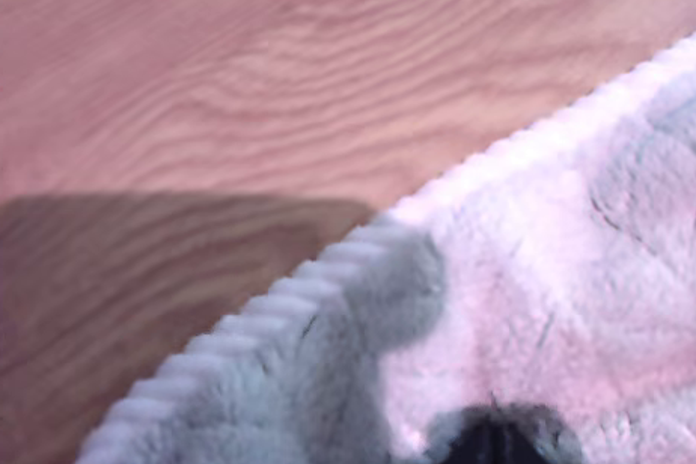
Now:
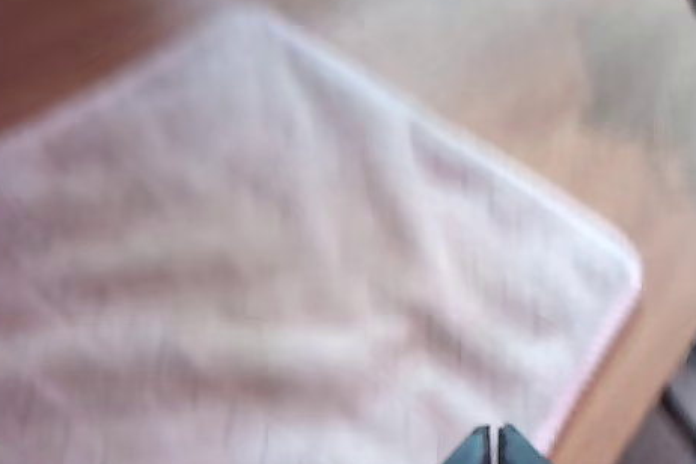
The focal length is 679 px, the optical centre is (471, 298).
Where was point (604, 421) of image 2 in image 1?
out of view
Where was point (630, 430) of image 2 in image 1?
out of view
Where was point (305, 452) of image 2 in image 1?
out of view
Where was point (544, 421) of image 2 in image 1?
out of view
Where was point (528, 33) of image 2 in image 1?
out of view
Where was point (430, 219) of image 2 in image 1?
out of view
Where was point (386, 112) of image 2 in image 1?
out of view
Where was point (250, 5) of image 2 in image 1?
out of view
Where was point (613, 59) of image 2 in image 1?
out of view
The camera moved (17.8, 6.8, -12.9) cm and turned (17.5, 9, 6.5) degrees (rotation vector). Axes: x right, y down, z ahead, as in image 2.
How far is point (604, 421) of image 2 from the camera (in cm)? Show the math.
In image 1: out of view, so can't triangulate
Estimated depth ≈ 29.0 cm
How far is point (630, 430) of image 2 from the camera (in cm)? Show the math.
In image 1: out of view, so can't triangulate
Estimated depth ≈ 29.0 cm
